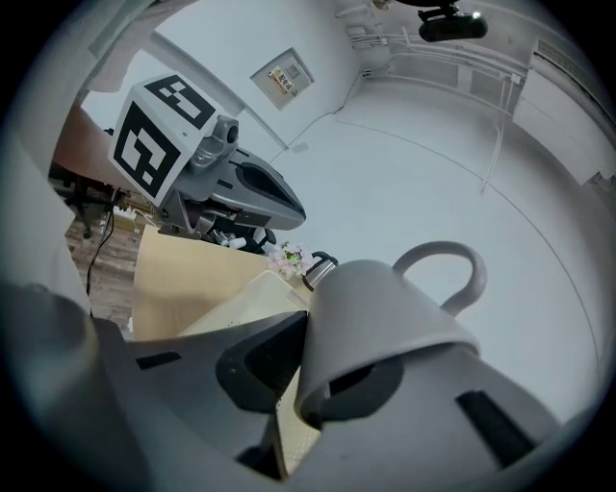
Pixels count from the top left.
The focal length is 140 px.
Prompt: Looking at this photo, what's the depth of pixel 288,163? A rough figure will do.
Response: 156cm

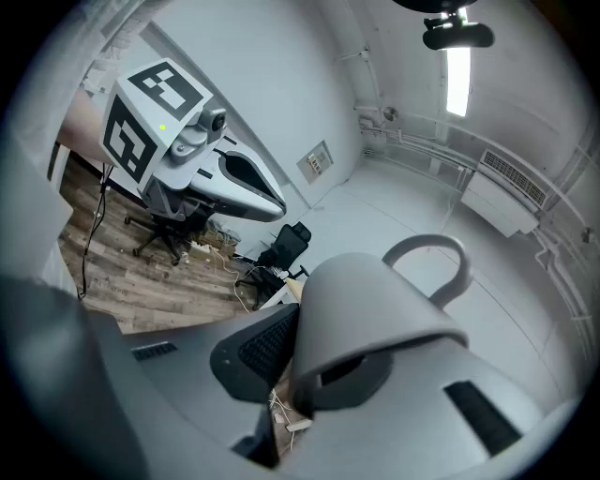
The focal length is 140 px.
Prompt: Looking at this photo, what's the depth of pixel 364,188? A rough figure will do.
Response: 213cm

